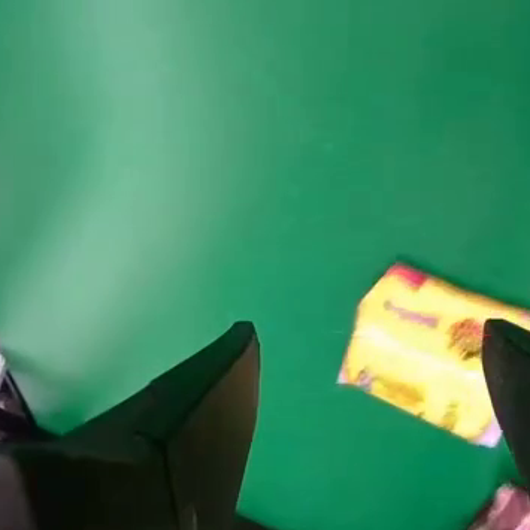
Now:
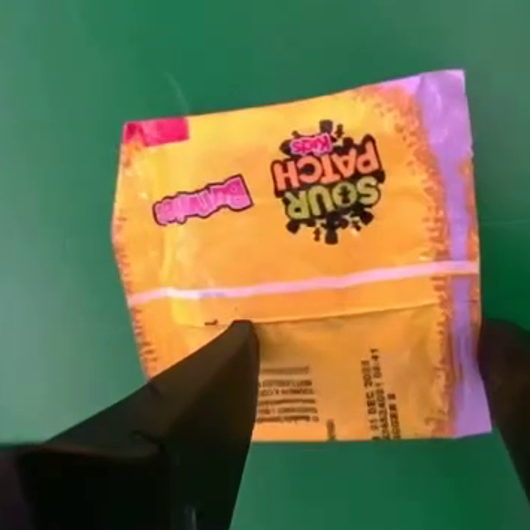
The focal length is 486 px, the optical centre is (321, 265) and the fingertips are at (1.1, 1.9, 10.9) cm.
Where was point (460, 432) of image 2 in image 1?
[479, 443]
